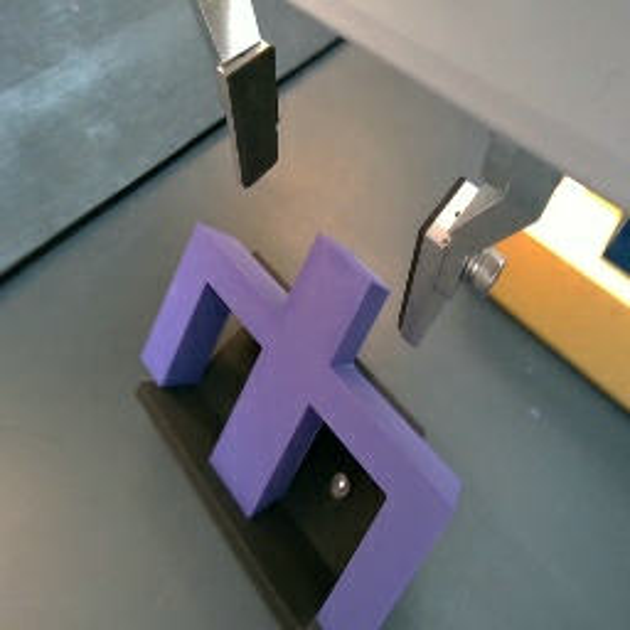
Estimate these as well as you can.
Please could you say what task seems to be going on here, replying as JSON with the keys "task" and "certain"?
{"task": "picking up a piece from a holder or placing it there with a gripper", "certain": false}
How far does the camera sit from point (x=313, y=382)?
Around 16.6 cm
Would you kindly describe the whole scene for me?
Two gripper fingers reach in from the top and right of the view, above a plain grey surface. Below them, an angular piece rests in a dark holder. A dark, scuffed panel is visible at the upper left, and part of a yellow-orange object shows at the right edge.
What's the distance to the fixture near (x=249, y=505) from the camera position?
Around 17.7 cm
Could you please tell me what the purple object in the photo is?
It is a solid, angular piece shaped like a three-pronged fork or trident, with a short stem on the other side.
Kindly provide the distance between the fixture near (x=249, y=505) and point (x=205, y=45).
Around 30.0 cm
